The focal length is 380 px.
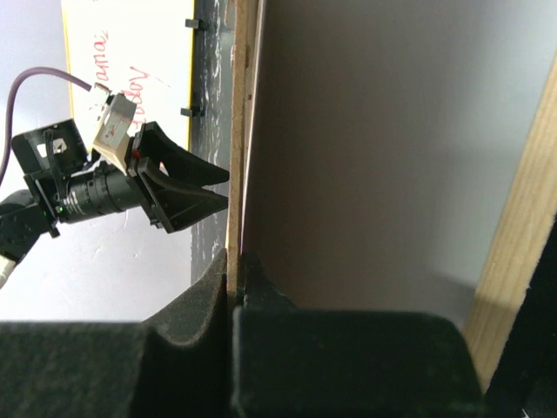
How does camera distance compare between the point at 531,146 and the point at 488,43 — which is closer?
the point at 531,146

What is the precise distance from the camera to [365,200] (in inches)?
8.41

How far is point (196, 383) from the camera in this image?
52mm

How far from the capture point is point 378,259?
0.673 ft

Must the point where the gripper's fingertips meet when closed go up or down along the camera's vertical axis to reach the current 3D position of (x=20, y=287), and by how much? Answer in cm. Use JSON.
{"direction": "down", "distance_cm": 15.3}

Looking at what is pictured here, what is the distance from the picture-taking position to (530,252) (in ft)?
0.357

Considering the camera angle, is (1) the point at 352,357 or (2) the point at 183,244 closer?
(1) the point at 352,357

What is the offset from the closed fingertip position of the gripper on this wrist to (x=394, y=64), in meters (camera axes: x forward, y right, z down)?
(0.043, 0.074, -0.091)

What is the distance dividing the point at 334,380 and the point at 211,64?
2.119 feet

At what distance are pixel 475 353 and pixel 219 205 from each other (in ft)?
1.174

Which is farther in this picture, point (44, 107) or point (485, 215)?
point (44, 107)

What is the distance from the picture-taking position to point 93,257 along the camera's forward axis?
2.719ft

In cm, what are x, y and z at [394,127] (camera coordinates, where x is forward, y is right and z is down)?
(19.3, 5.8, -4.1)

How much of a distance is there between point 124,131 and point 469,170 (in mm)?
333

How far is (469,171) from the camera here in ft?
0.495

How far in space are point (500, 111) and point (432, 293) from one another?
80mm

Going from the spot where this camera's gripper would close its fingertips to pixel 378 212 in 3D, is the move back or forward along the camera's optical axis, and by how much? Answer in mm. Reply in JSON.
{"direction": "forward", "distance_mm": 57}

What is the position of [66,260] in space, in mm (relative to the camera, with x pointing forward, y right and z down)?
(810, -473, 115)

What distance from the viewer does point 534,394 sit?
128 mm

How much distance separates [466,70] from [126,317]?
894 mm

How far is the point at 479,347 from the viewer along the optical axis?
0.407 ft

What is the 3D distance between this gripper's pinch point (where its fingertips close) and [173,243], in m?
0.779

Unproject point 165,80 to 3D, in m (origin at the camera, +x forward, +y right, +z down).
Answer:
(0.692, -0.210, -0.239)

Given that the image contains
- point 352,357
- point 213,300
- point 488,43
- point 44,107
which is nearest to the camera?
point 352,357

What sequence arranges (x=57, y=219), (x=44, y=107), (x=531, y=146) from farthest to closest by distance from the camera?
(x=44, y=107) → (x=57, y=219) → (x=531, y=146)

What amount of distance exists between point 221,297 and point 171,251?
0.836m

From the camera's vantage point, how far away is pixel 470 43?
15.0cm
